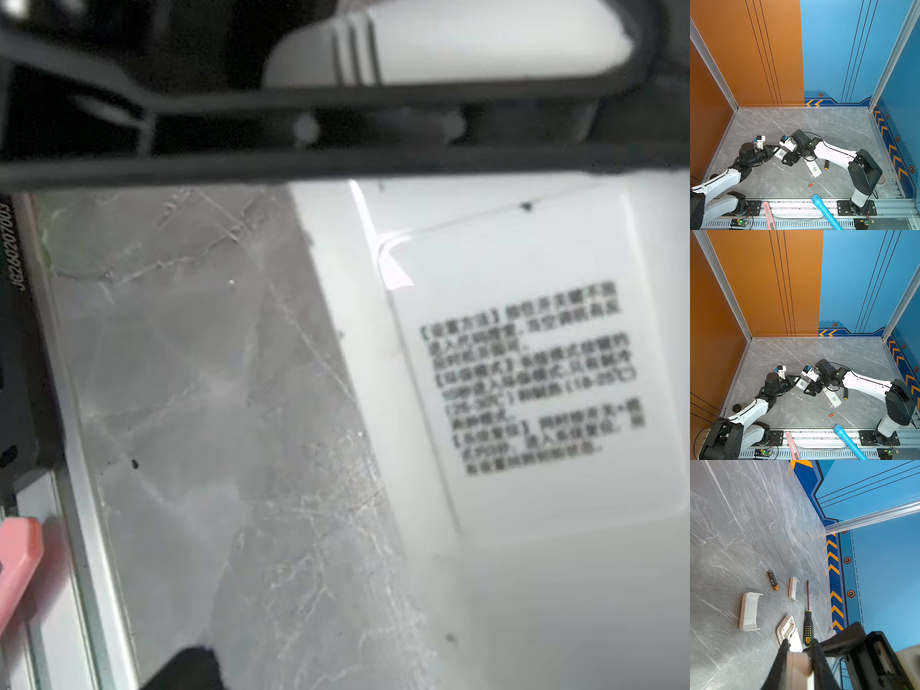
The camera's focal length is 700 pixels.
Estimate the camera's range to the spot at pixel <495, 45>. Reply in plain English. 73 millimeters.
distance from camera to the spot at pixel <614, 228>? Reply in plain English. It's roughly 77 millimeters from the lens.
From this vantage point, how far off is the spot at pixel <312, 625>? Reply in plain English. The depth is 249 millimeters.
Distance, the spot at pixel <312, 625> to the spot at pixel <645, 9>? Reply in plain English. They're about 223 millimeters apart.
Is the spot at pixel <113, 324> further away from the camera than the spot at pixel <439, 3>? yep
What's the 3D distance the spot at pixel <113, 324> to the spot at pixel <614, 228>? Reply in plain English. About 272 millimeters apart.
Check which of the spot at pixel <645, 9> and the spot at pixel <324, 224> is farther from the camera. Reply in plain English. The spot at pixel <324, 224>, it's more distant.
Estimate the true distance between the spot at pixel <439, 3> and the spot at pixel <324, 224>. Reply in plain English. ~29 millimeters
